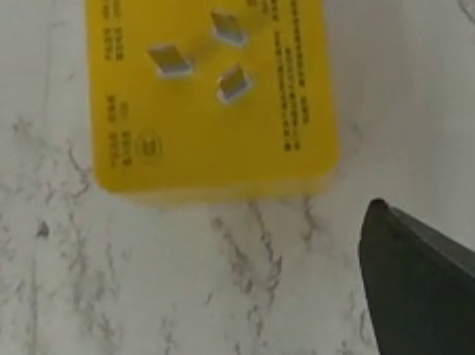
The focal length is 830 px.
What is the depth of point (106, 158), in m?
0.205
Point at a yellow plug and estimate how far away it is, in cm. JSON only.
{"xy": [209, 40], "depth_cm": 20.4}
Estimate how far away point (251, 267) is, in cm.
25.0
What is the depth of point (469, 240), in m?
0.236
